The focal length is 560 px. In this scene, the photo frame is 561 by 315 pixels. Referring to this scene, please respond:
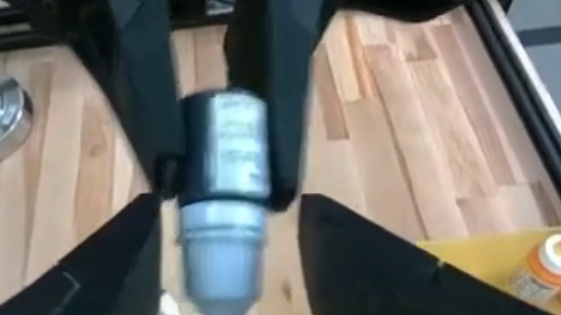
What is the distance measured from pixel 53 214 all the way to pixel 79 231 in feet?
0.13

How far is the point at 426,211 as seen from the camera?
1.927ft

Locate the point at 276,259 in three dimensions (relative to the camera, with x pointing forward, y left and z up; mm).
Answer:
(556, 7, -99)

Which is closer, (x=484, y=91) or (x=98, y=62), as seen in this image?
(x=98, y=62)

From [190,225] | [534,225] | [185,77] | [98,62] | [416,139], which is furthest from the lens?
[185,77]

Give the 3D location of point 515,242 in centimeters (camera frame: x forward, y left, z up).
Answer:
(52.1, -19.8, -7.2)

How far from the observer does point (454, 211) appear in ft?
1.93

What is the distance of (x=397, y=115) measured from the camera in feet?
2.15

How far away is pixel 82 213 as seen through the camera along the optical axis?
57.8 cm

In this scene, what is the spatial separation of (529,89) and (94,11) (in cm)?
62.4

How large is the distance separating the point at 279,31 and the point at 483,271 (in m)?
0.47

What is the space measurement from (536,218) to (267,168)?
0.54 m

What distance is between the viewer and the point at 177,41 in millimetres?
717

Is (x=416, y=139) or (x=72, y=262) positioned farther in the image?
(x=416, y=139)

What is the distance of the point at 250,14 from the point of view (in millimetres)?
139

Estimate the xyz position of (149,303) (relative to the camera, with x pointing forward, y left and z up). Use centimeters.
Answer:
(8.4, 2.0, -2.2)

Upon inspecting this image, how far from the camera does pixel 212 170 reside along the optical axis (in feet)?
0.34

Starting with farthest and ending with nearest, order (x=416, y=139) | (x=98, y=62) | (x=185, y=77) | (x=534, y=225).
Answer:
(x=185, y=77), (x=416, y=139), (x=534, y=225), (x=98, y=62)

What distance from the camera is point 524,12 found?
1940mm

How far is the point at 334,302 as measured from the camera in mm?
97

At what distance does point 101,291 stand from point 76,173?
578mm

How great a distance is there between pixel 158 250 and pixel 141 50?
4.2 cm

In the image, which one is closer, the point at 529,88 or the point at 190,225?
the point at 190,225
